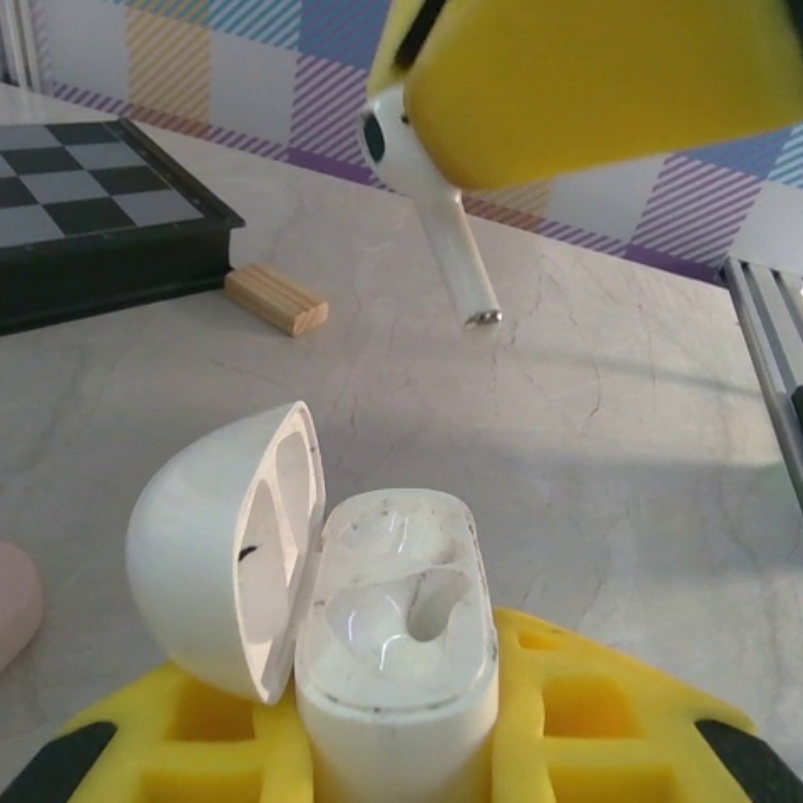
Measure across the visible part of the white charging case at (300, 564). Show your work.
Actual size ≈ 4.1 cm
Endpoints: (182, 452), (486, 741)
Size in pixels = √((486 − 182)² + (741 − 452)²) = 419 px
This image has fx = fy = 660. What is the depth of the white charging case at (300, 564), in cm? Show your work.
Depth = focal length × actual size / size in pixels = 660 × 4.1 / 419 = 6.5 cm
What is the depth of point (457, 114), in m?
0.073
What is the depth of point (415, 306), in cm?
44.2
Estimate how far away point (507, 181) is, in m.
0.077
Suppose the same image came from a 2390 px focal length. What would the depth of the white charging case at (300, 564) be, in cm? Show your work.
Depth = focal length × actual size / size in pixels = 2390 × 4.1 / 419 = 23.4 cm
